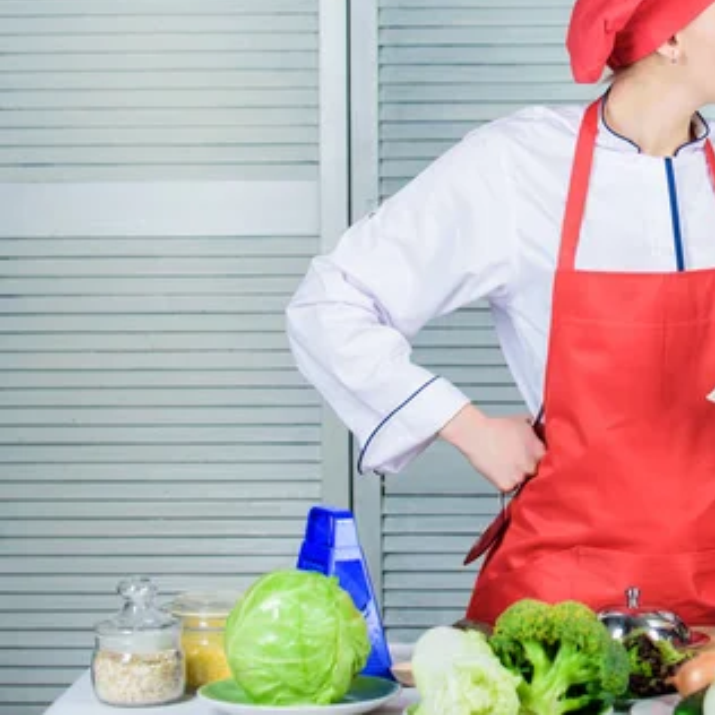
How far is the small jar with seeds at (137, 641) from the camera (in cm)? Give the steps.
Endpoints: (135, 576), (135, 707)
Actual size ~ 14.8 cm
Size in the image = 707 - 576 = 131 px
Focal length ~ 3070 px
Distance from the camera = focal length * actual size / size in the image = 3070 * 14.8 / 131 = 346.8 cm
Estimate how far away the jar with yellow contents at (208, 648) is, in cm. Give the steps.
Endpoints: (190, 592), (194, 692)
Actual size ~ 11.7 cm
Size in the image = sqrt((194 - 190)**2 + (692 - 592)**2) = 100 px
Distance from the camera = focal length * actual size / size in the image = 3070 * 11.7 / 100 = 359.2 cm
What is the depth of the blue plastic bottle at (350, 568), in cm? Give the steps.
Endpoints: (318, 504), (364, 675)
Actual size ~ 20.6 cm
Size in the image = sqrt((364 - 318)**2 + (675 - 504)**2) = 177 px
Distance from the camera = focal length * actual size / size in the image = 3070 * 20.6 / 177 = 357.3 cm
